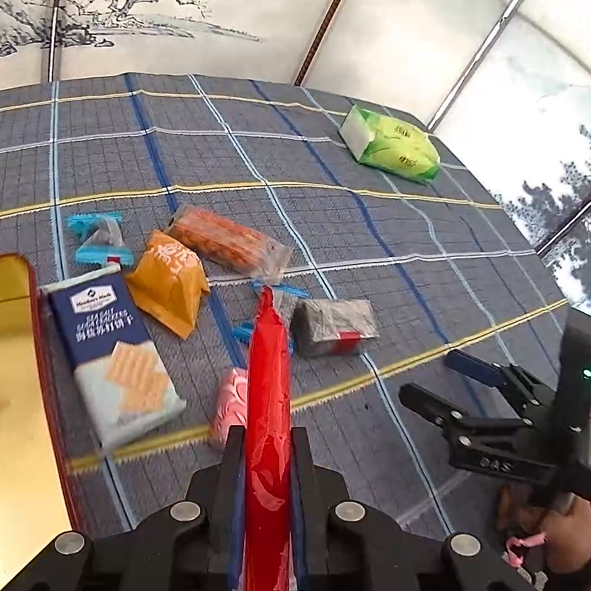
### Which one is closer up, the small packet at pixel [235, 246] or the long red packet at pixel [266, 438]? Answer in a sentence.
It's the long red packet.

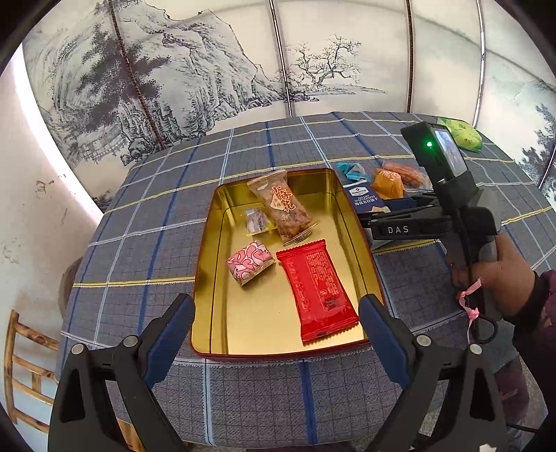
### Which one is closer up, the glossy red packet at pixel [325, 309] or the pink patterned sweet at pixel [252, 259]? Answer in a sentence.
It's the glossy red packet.

